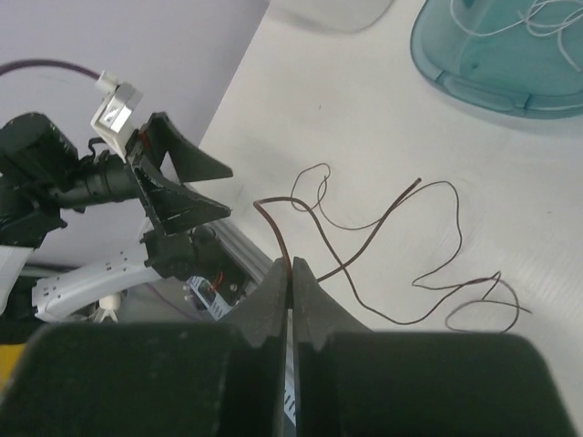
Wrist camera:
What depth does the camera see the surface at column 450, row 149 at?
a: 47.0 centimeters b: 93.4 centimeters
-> a
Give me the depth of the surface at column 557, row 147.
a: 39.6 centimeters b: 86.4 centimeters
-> a
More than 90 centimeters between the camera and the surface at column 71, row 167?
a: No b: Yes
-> a
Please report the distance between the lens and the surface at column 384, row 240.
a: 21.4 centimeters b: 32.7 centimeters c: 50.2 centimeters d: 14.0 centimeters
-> c
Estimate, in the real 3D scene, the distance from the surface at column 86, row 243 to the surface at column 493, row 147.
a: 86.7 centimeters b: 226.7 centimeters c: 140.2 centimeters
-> a
